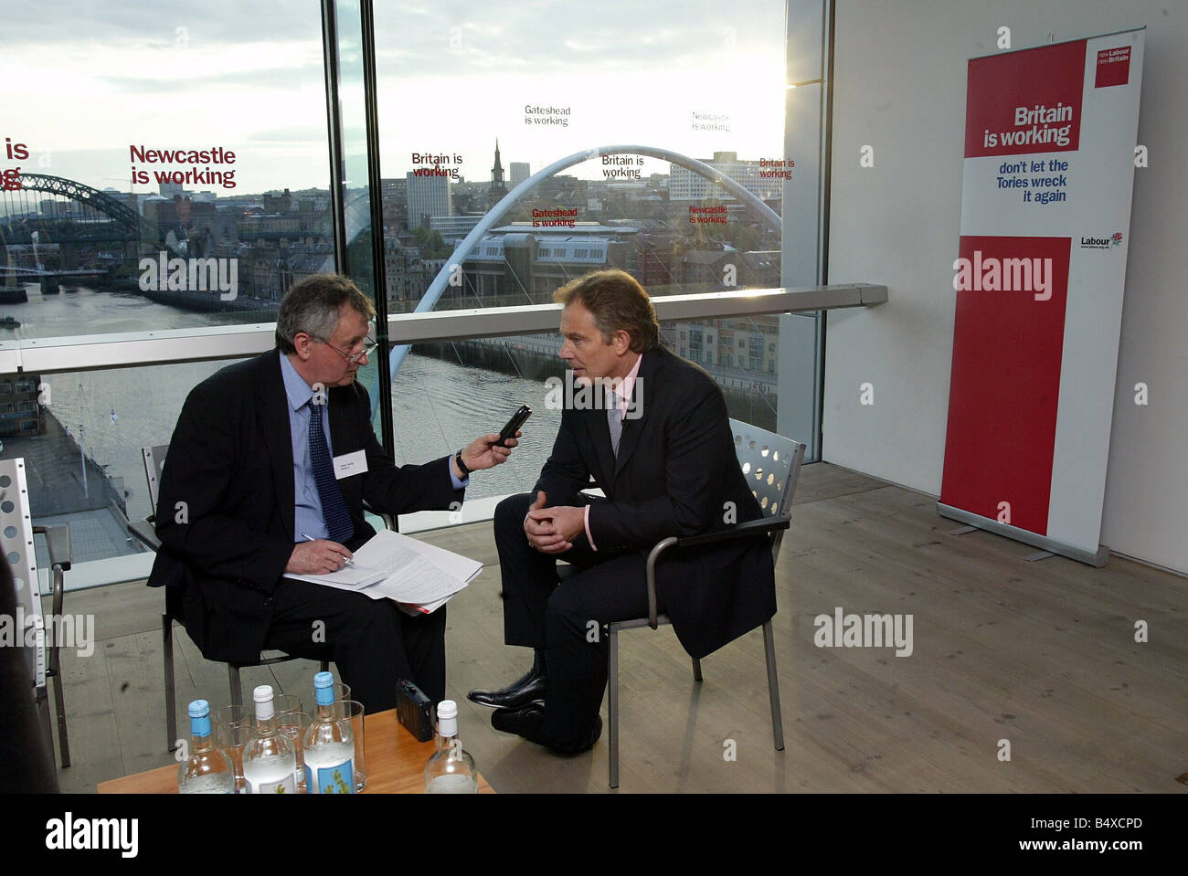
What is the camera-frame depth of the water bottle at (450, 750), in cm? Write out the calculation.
Edge pixels: (451, 699), (451, 793)
Actual span parallel to the image plane ~ 15.1 cm
Span in the image = 793 - 699 = 94 px
Focal length ~ 1010 px
Distance from the camera = focal length * actual span / span in the image = 1010 * 15.1 / 94 = 162.2 cm
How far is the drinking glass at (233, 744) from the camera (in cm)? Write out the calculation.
Edge pixels: (230, 705), (240, 793)
Actual span parallel to the image plane ~ 14.8 cm
Span in the image = sqrt((240 - 230)**2 + (793 - 705)**2) = 89 px
Distance from the camera = focal length * actual span / span in the image = 1010 * 14.8 / 89 = 168.0 cm
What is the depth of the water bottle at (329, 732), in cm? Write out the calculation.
Edge pixels: (327, 672), (330, 793)
Actual span parallel to the image plane ~ 19.9 cm
Span in the image = sqrt((330 - 327)**2 + (793 - 672)**2) = 121 px
Distance from the camera = focal length * actual span / span in the image = 1010 * 19.9 / 121 = 166.1 cm
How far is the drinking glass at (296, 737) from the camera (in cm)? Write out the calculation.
Edge pixels: (283, 712), (307, 792)
Actual span parallel to the image plane ~ 14.4 cm
Span in the image = sqrt((307 - 283)**2 + (792 - 712)**2) = 84 px
Distance from the camera = focal length * actual span / span in the image = 1010 * 14.4 / 84 = 173.1 cm
